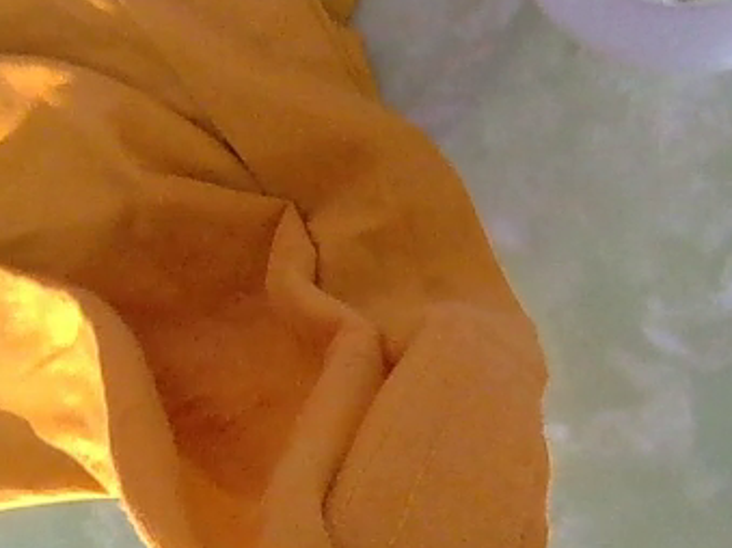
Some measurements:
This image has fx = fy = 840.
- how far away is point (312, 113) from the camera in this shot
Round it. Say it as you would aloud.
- Twenty-eight centimetres.
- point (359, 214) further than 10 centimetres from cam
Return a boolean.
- True
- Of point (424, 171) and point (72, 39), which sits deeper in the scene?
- Point (72, 39).
